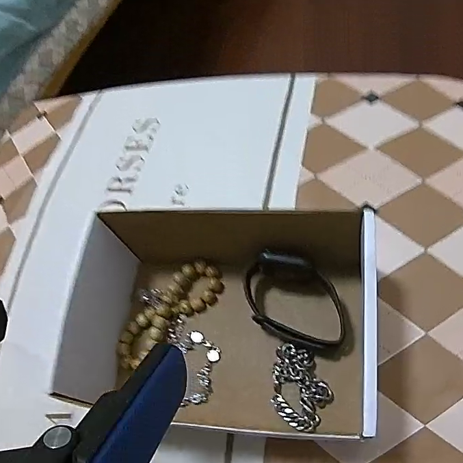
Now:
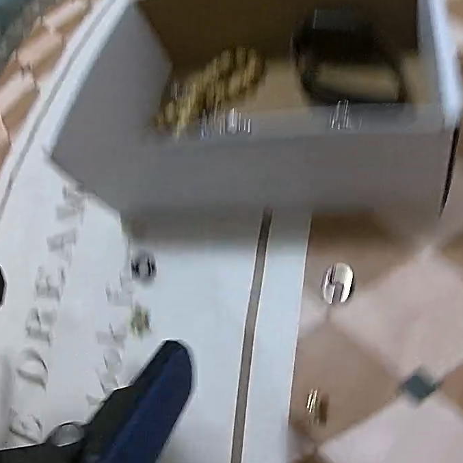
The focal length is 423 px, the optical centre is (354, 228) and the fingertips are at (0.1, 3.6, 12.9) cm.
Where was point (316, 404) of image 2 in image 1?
out of view
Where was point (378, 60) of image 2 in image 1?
[321, 291]
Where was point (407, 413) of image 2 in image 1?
out of view
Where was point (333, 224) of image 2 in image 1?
[284, 443]
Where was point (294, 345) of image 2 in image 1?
out of view
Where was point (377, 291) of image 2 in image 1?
out of view
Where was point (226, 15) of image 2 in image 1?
[185, 232]
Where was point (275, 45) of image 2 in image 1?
[231, 262]
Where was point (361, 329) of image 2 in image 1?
out of view
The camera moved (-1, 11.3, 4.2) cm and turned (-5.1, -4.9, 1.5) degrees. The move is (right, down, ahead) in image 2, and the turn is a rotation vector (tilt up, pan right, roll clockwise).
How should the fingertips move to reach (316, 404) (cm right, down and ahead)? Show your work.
In image 1: out of view, so can't triangulate
Depth ≈ 16.5 cm
Right of the camera ≈ -1.6 cm
Down from the camera ≈ 7.3 cm
From the fingertips = (right, down, depth) - fingertips = (-1.6, 7.3, 16.5) - (0.1, 3.6, 12.9) = (-1.7, 3.7, 3.6) cm
Would the fingertips close on that exact spot? no
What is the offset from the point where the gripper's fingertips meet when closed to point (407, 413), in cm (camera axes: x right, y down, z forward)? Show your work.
In image 1: out of view, so can't triangulate
Depth ≈ 16.0 cm
Right of the camera ≈ 2.2 cm
Down from the camera ≈ 7.5 cm
From the fingertips = (right, down, depth) - fingertips = (2.2, 7.5, 16.0) - (0.1, 3.6, 12.9) = (2.1, 3.9, 3.1) cm
Would the fingertips close on that exact spot? no
